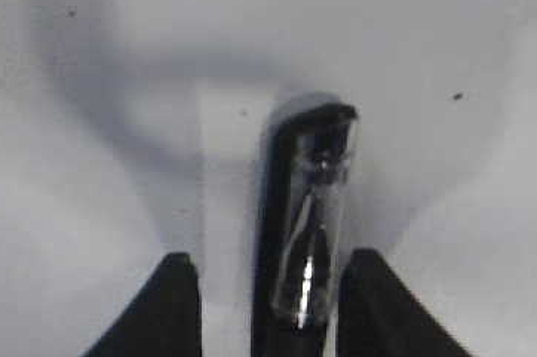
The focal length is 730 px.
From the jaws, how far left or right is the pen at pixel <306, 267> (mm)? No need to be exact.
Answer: The sideways correction needed to align the end effector with the pen at pixel <306, 267> is 7 millimetres right.
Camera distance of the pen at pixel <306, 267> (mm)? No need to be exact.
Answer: Relative to the camera, the pen at pixel <306, 267> sits at a depth of 119 millimetres.
